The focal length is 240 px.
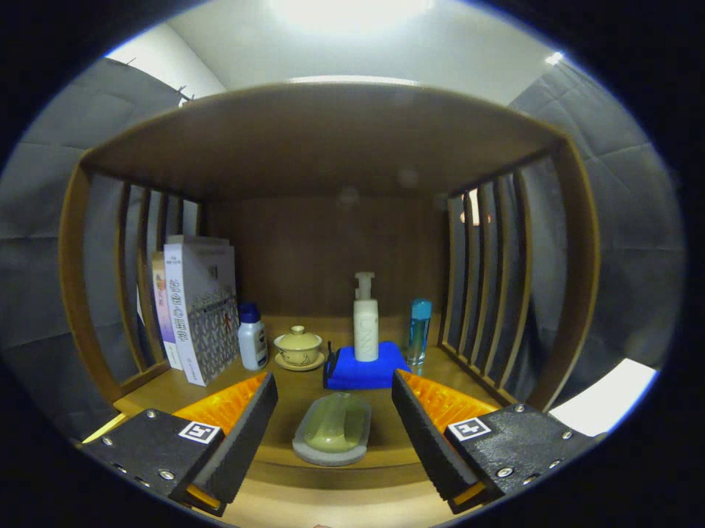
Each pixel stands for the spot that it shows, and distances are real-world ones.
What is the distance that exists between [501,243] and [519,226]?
0.146 feet

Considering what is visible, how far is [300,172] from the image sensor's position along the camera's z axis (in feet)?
1.090

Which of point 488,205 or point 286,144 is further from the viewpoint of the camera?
point 488,205

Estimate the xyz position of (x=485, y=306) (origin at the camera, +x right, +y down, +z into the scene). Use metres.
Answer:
(0.207, 0.072, 0.324)

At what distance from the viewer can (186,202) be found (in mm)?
379

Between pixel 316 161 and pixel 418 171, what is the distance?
0.150 m

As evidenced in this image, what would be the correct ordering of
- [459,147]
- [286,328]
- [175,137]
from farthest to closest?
[286,328] > [459,147] > [175,137]

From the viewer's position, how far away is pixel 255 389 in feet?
0.357

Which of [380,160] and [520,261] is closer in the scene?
[520,261]

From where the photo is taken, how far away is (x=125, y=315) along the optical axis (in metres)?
0.218

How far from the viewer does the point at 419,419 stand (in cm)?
8.4

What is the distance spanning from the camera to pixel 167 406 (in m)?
0.189

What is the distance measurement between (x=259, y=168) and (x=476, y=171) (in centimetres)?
31.2

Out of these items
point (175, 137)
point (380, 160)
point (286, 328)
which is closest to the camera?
point (175, 137)

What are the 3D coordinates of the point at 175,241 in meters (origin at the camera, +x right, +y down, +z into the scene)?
(-0.260, -0.042, 0.284)

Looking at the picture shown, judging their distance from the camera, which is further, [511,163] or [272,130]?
[511,163]

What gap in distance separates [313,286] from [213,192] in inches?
11.51

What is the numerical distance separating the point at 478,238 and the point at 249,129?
36.8 cm

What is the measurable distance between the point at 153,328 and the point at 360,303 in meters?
0.359

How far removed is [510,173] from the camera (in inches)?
9.71

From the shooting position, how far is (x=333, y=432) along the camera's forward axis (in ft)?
0.548

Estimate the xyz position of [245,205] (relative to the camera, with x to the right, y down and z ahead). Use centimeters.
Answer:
(-22.3, -14.5, 46.0)

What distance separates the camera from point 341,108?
168 mm
